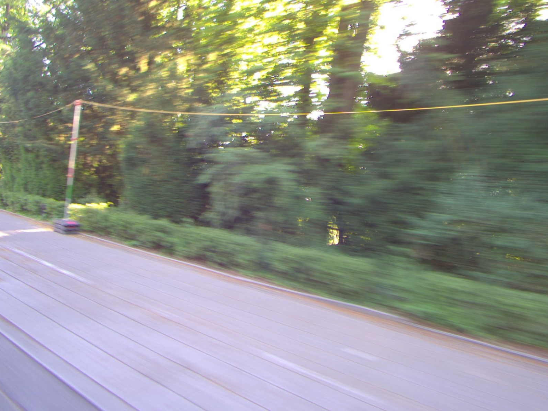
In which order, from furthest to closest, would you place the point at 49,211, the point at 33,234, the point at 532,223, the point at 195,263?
1. the point at 49,211
2. the point at 33,234
3. the point at 195,263
4. the point at 532,223

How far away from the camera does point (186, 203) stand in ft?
29.9

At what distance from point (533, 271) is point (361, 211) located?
2.89 meters

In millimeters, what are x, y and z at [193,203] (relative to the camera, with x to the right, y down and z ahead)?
(-2175, -43, 9104)

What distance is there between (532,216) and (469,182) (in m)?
0.91

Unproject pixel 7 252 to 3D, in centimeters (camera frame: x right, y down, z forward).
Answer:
(-508, 86, 631)

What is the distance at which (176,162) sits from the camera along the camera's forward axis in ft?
29.2

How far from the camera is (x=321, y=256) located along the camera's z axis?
552 cm

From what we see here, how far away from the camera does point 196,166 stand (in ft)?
29.4

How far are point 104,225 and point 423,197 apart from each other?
7.70m

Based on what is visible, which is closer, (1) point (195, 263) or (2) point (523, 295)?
(2) point (523, 295)

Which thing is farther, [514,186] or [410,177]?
[410,177]

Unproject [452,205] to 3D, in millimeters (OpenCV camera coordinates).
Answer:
(2784, 1, 5335)

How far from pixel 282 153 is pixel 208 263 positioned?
3.10 m

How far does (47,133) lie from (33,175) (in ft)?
5.63

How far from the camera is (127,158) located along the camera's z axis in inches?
375

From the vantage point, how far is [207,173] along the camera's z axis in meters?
8.54

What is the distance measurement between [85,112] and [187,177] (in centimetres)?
524

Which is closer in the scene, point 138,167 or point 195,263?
point 195,263

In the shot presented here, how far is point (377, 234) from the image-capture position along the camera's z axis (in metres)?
6.61

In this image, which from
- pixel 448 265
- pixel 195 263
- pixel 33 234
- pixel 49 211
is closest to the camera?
pixel 448 265

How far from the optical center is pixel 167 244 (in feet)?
24.4

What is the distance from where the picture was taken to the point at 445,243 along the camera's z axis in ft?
18.3
